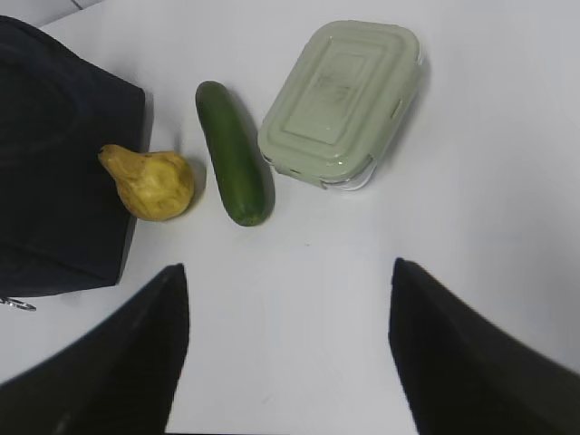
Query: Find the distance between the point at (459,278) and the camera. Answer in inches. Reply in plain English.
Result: The camera sees the point at (459,278) at a depth of 12.5 inches.
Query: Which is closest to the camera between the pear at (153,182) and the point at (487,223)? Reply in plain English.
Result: Looking at the pear at (153,182) and the point at (487,223), what sits nearer the lens is the point at (487,223).
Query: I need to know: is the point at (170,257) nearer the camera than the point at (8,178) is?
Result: No
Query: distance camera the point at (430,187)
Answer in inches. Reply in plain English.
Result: The point at (430,187) is at a depth of 13.8 inches.
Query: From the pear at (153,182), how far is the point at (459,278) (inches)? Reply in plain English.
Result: The point at (459,278) lies at a distance from the pear at (153,182) of about 10.3 inches.
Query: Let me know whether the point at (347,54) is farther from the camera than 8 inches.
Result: Yes
